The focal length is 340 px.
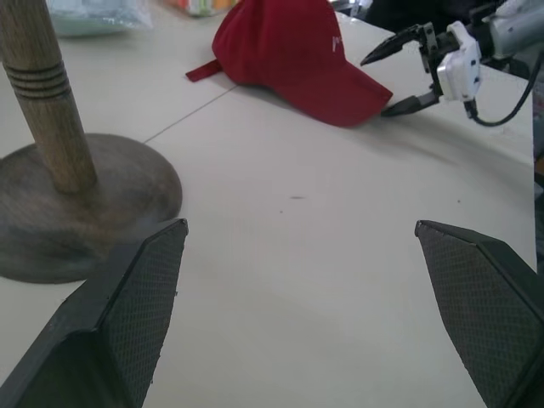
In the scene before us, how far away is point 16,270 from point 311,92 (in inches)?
13.91

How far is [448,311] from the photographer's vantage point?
0.09 metres

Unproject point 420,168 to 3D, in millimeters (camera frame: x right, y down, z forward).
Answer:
(168, -42, 380)

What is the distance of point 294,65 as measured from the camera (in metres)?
0.42

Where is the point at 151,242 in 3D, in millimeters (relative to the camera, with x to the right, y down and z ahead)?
(-27, 8, 76)

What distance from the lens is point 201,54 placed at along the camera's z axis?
485 millimetres

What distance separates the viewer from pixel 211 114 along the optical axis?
0.39 metres

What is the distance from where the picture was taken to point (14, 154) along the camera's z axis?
0.885 ft

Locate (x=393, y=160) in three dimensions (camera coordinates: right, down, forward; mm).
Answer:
(139, -52, 383)

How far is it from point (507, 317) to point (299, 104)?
389mm

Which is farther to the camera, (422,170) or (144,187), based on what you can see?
(422,170)

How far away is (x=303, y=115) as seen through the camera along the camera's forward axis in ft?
1.39

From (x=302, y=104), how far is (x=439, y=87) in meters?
0.16

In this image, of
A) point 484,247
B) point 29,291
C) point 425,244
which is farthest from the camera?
point 29,291

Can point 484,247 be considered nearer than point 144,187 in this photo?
Yes

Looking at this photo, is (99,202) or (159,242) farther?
(99,202)

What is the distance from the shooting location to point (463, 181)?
1.237 ft

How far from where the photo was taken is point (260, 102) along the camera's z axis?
1.398 feet

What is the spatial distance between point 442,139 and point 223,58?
30.5 cm

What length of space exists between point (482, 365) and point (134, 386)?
2.87 inches

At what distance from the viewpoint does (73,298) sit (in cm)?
6.2

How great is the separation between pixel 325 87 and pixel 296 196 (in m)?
0.19

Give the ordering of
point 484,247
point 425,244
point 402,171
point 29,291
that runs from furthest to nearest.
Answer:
point 402,171
point 29,291
point 425,244
point 484,247
